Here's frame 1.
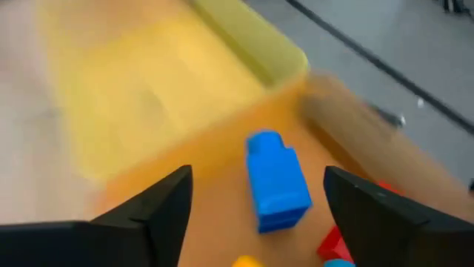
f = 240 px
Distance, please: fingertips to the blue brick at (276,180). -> 0.032m
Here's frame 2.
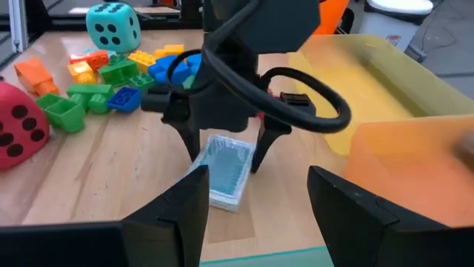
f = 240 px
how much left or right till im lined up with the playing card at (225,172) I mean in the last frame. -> Left by 0.027m
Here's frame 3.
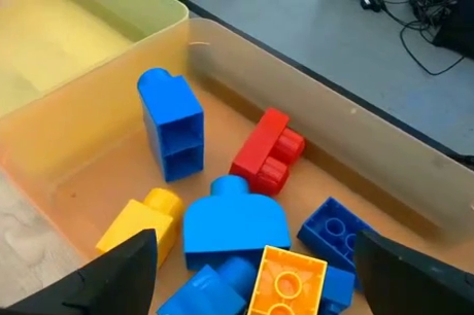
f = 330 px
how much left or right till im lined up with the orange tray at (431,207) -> Right by 0.127m
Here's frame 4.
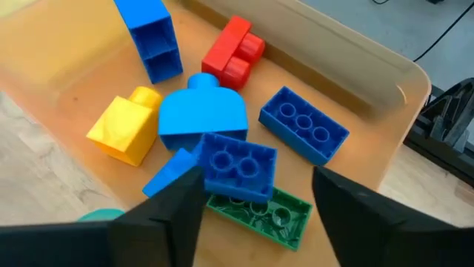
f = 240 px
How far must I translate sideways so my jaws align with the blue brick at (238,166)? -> Left by 0.010m
